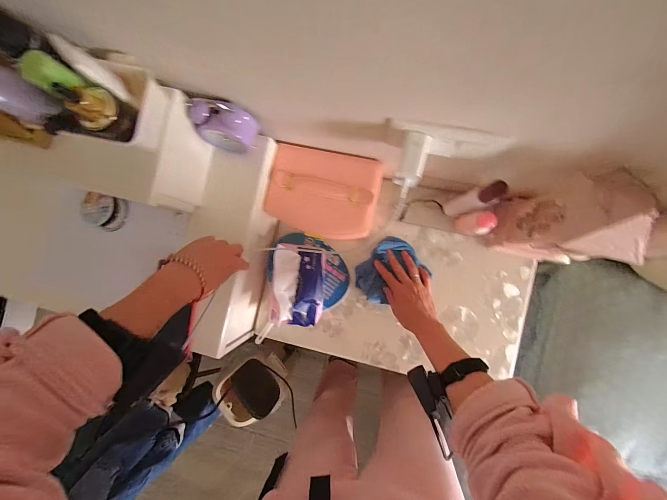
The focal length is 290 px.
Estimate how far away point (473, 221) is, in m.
0.520
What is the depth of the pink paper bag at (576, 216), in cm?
46.3
